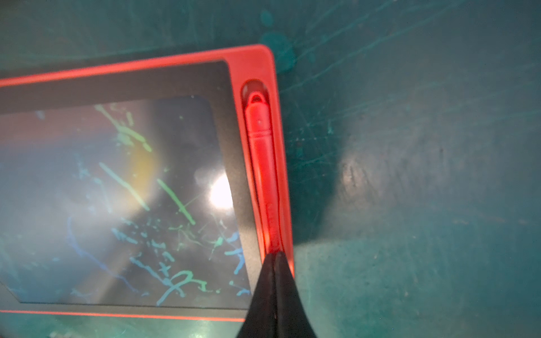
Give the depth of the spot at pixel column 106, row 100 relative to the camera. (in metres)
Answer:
Roughly 0.073 m.
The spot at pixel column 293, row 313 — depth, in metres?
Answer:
The depth is 0.064 m.
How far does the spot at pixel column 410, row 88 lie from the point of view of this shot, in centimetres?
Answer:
It's roughly 6.5 cm from the lens.
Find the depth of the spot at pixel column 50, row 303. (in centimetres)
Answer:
Estimated at 13.3 cm.
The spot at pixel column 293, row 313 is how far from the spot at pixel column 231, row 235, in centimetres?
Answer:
roughly 4.3 cm
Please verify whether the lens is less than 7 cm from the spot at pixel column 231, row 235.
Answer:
no
